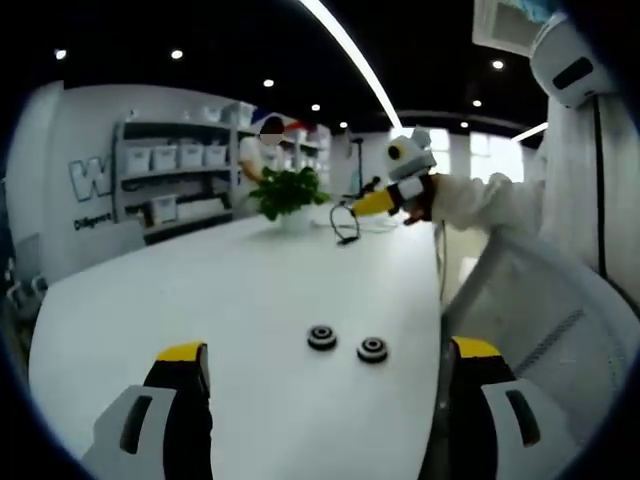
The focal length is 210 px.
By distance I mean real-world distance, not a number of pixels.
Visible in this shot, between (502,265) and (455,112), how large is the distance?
480.5cm

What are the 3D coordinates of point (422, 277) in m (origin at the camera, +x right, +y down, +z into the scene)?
(0.243, 0.079, 0.488)

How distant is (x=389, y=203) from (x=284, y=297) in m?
0.283

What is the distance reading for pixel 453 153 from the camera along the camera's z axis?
4.150 metres

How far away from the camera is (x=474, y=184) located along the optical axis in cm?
26.7

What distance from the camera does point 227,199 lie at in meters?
2.789

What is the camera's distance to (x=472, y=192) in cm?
26.6

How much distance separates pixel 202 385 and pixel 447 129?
583.7cm

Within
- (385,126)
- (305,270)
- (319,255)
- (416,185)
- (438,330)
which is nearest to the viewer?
(416,185)

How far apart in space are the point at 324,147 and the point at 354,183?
2.832m

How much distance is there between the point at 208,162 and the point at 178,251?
172.7 centimetres

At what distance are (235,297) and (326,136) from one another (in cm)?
496.2

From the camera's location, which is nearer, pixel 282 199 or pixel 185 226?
pixel 282 199

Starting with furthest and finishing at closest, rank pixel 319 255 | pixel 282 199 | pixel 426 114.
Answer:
pixel 426 114
pixel 282 199
pixel 319 255

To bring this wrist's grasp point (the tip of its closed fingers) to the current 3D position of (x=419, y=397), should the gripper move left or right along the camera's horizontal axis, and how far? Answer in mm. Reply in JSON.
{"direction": "right", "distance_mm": 105}

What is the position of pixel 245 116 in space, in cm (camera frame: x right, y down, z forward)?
(-108.0, -176.0, 236.6)

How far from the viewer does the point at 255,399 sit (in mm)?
187

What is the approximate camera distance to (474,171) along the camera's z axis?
4009 millimetres

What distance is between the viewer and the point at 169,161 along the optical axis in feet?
5.264

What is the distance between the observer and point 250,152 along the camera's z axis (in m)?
1.569

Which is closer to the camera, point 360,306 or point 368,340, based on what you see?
point 368,340

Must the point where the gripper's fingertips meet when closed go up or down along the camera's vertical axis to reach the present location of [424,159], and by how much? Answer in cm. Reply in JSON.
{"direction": "up", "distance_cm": 18.4}

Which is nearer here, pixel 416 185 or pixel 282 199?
pixel 416 185

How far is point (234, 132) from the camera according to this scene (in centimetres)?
218.8

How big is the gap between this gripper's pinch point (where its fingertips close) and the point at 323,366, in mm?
163

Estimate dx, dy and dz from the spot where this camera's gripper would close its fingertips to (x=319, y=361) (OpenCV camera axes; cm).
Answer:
(-1.1, 9.5, 13.8)

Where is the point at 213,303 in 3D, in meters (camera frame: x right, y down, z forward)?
(-0.228, 0.118, 0.382)
